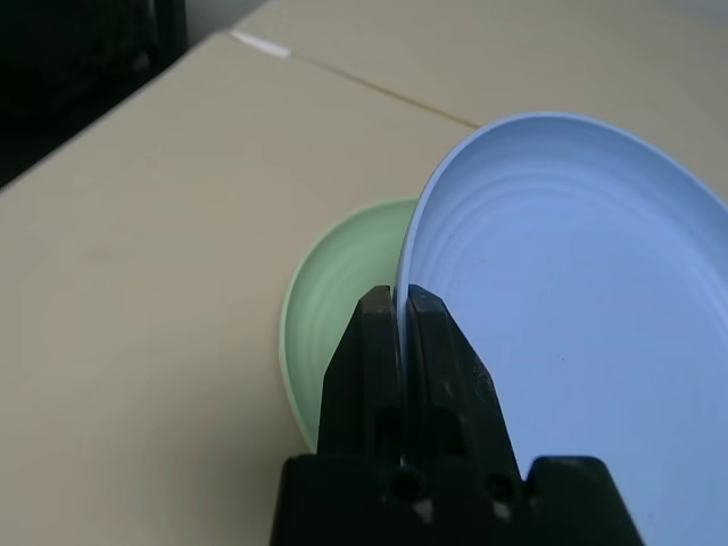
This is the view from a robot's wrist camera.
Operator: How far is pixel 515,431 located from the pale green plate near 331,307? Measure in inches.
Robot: About 4.2 inches.
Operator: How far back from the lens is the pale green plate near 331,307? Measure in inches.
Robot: It's roughly 8.9 inches from the lens.
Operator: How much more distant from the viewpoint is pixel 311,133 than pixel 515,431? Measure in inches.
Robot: 6.8 inches.
